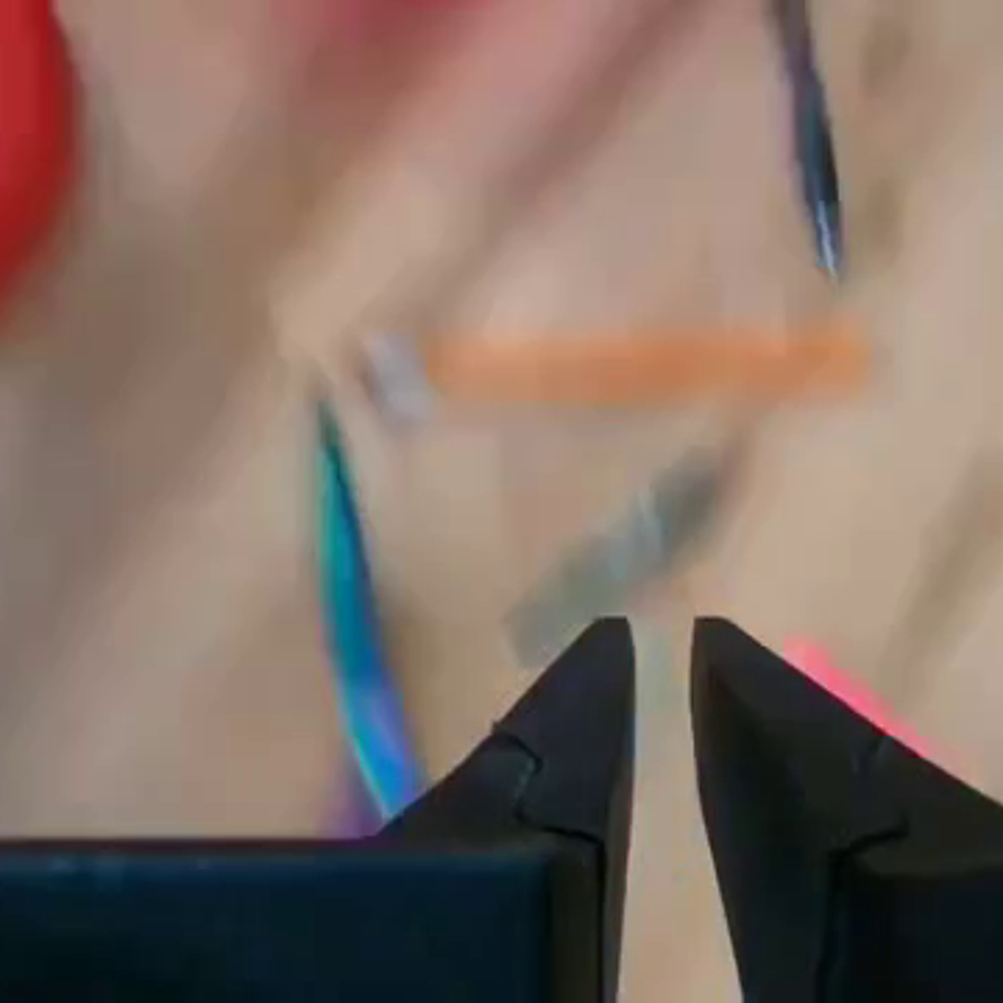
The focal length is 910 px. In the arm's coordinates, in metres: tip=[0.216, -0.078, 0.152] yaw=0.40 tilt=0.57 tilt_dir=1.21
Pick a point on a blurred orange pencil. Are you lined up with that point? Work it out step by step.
Blurred orange pencil: at (644, 358)
Going straight down, the gripper lands at: (390, 605)
Error right in the image ≈ 0.081 m
Error up in the image ≈ 0.080 m
Image right, in the arm's axes = (cos(yaw), sin(yaw)) = (cos(0.40), sin(0.40)) = (0.921, 0.389)
Image up, in the arm's axes = (-sin(yaw), cos(yaw)) = (-0.389, 0.921)
Move = error right × image right + error up × image up = 0.081 × (0.921, 0.389) + 0.080 × (-0.389, 0.921) = (0.043, 0.105) m
New position = tip + move = (0.216, -0.078) + (0.043, 0.105) = (0.259, 0.027) m
Length of the move = √(0.043² + 0.105²) = 0.113 m
Lined up (within 0.02 m)? 0.113 ≥ 0.02, so no
